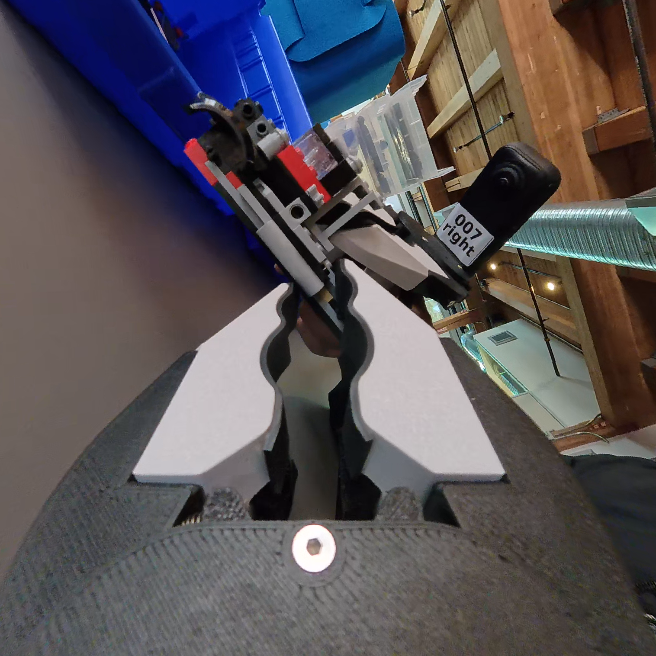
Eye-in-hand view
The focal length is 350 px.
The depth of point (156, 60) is 0.16 m.
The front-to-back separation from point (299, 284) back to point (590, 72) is 3.00 m.
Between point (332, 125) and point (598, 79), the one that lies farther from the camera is point (598, 79).
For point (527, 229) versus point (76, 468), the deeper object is point (527, 229).
